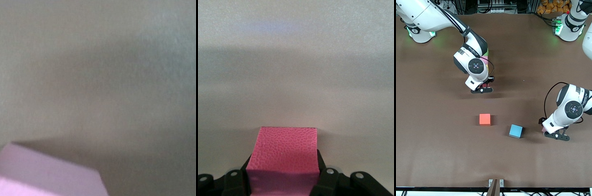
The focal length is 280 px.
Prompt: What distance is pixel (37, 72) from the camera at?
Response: 17.0 centimetres

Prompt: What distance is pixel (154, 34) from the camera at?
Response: 17.9 centimetres

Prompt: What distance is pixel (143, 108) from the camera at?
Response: 17.9 centimetres

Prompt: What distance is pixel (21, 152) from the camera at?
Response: 15.8 centimetres

